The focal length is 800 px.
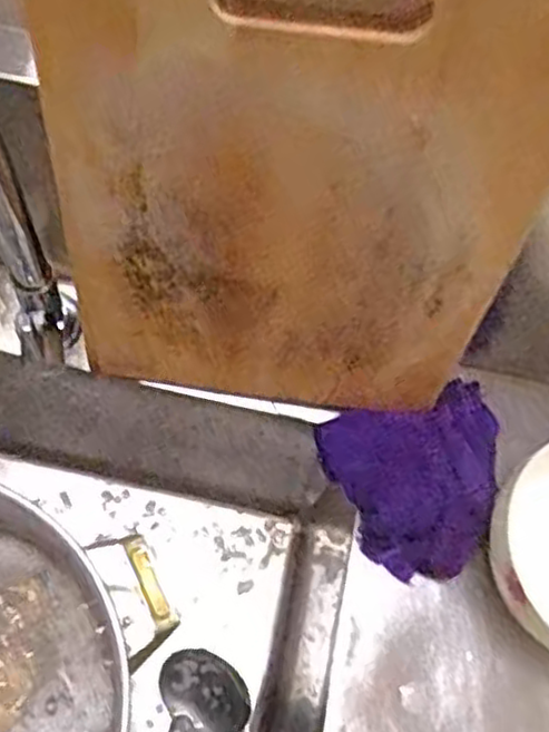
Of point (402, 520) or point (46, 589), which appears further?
point (46, 589)

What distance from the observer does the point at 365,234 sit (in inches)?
17.07

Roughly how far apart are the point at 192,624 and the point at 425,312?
0.43 m

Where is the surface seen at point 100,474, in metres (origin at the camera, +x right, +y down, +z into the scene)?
(-0.182, 0.113, 0.815)

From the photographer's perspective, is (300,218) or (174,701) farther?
(174,701)

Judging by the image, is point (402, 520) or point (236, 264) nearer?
point (236, 264)

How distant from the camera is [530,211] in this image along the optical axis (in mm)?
408

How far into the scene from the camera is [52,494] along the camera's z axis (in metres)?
0.81

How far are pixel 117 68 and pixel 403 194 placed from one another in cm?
15.2

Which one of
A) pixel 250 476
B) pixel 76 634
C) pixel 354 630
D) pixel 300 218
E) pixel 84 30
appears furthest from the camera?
pixel 250 476

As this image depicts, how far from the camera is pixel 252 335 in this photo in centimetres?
52.1

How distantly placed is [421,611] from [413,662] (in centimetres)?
3.4

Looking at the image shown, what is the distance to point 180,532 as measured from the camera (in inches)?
31.93

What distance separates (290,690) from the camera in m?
0.76

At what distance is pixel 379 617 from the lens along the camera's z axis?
0.54m

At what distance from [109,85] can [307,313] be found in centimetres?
19.5

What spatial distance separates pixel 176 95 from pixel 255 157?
0.05m

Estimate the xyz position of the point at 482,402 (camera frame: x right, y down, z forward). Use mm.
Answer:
(151, 27, 599)

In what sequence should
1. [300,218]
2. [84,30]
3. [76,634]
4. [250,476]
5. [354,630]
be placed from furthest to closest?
[250,476], [76,634], [354,630], [300,218], [84,30]

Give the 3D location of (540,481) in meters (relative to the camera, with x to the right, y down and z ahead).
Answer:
(0.165, 0.073, 0.513)

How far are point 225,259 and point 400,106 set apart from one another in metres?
0.14

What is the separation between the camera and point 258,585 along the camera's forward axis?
0.80 meters

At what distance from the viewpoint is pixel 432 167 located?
0.39 meters
